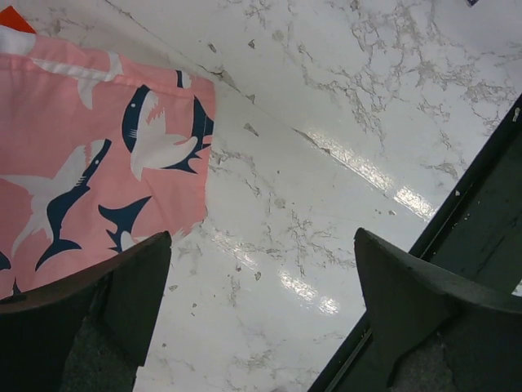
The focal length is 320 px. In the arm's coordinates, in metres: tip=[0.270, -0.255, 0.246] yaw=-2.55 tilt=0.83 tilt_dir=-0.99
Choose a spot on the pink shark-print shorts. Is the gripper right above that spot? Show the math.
Pink shark-print shorts: pixel (108, 134)
Going straight down, the gripper lands at: (262, 204)
Offset right in the picture ~ -0.145 m
Offset up in the picture ~ 0.072 m
Picture right, in the arm's axes = (cos(yaw), sin(yaw)) = (cos(-2.55), sin(-2.55)) = (-0.830, -0.558)
Picture up, in the arm's axes = (-sin(yaw), cos(yaw)) = (0.558, -0.830)
Move = offset right * picture right + offset up * picture up = -0.145 * (-0.830, -0.558) + 0.072 * (0.558, -0.830) = (0.161, 0.021) m
New position = tip + move = (0.270, -0.255) + (0.161, 0.021) = (0.431, -0.234) m
Length of the move = sqrt(0.161**2 + 0.021**2) = 0.162 m
Lined up (within 0.02 m)? 0.162 >= 0.02, so no
